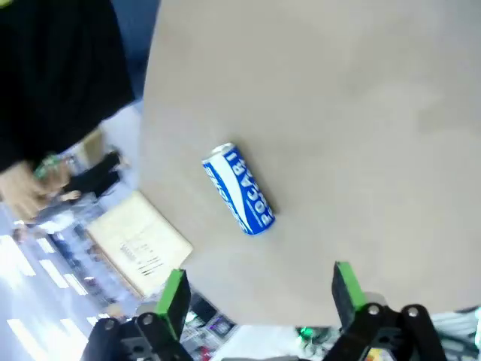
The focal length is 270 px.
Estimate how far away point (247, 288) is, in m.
0.696
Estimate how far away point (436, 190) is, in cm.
21.8
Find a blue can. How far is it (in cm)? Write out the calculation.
Location: (239, 189)
Opposite edges: (223, 198), (255, 181)
Size in the image = √((255 - 223)² + (198 - 181)²) = 36 px
True size ≈ 5.1 cm
Depth = focal length · true size / size in the image = 270 · 5.1 / 36 = 38.2 cm
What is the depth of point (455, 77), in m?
0.153
